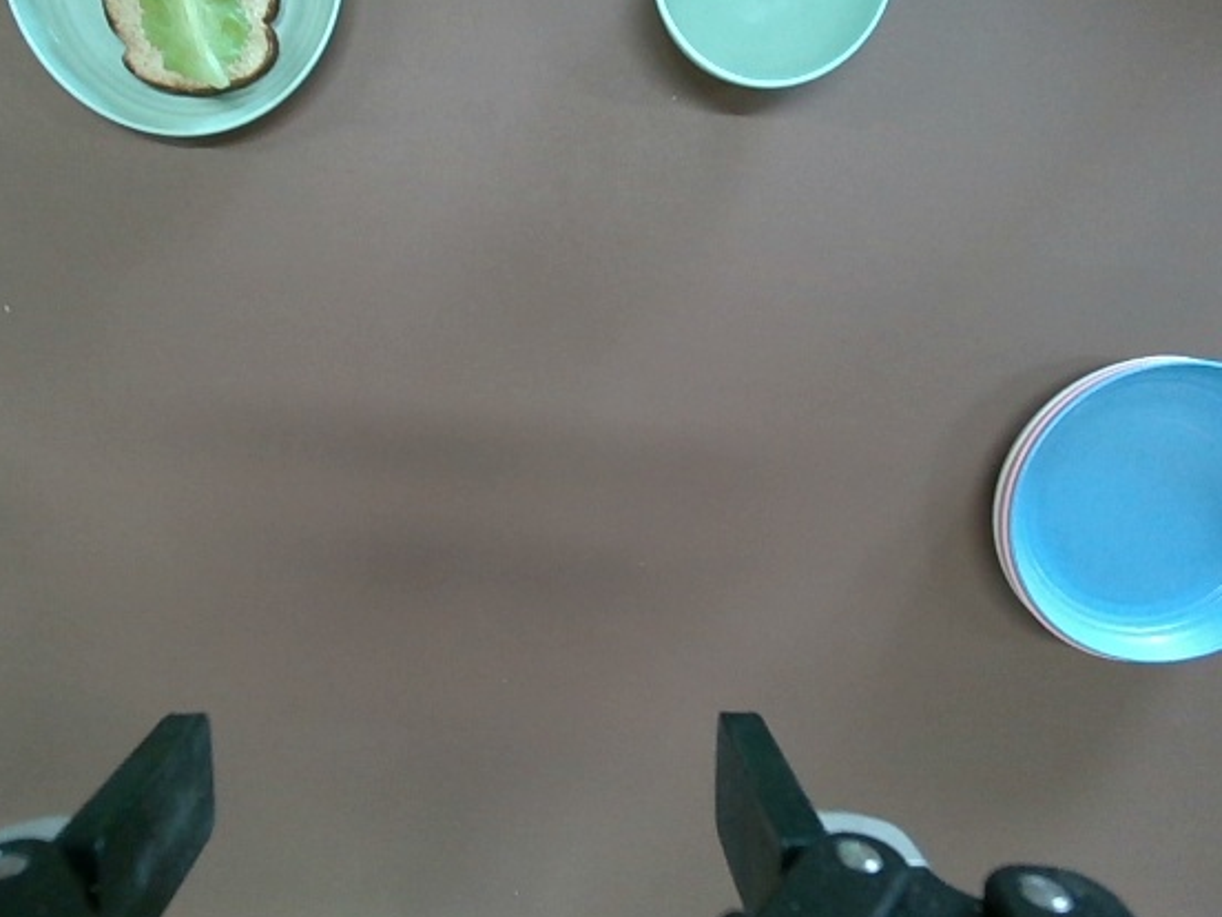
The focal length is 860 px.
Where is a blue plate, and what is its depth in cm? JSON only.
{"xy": [1116, 510], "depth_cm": 57.1}
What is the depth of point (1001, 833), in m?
0.62
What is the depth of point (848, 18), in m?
0.50
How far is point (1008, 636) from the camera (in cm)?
59.5
